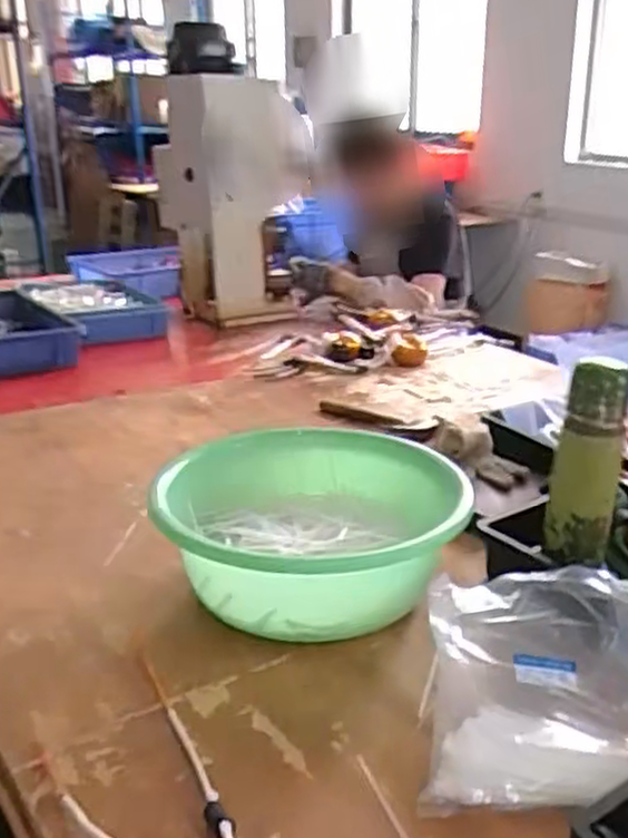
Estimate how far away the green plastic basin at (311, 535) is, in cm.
89.3
